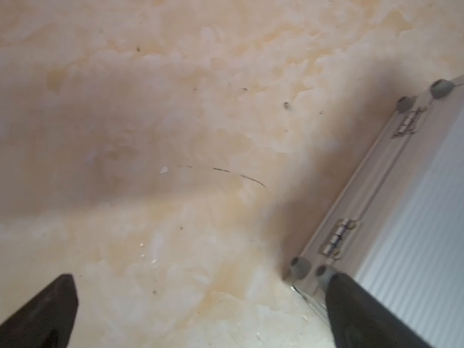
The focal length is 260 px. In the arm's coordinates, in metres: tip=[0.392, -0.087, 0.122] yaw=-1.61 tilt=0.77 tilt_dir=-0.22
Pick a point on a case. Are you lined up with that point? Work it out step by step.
Case: pixel (442, 227)
Spot straight below the gripper: (174, 253)
Offset right in the image ≈ 0.176 m
Offset up in the image ≈ 0.018 m
Image right, in the arm's axes = (cos(yaw), sin(yaw)) = (cos(-1.61), sin(-1.61)) = (-0.039, -0.999)
Image up, in the arm's axes = (-sin(yaw), cos(yaw)) = (0.999, -0.039)
Move = offset right * image right + offset up * image up = 0.176 * (-0.039, -0.999) + 0.018 * (0.999, -0.039) = (0.011, -0.177) m
Goal = tip + move = (0.392, -0.087) + (0.011, -0.177) = (0.403, -0.264) m
Length of the move = sqrt(0.011^2 + (-0.177)^2) = 0.177 m
Lined up (within 0.02 m)? 0.177 >= 0.02, so no
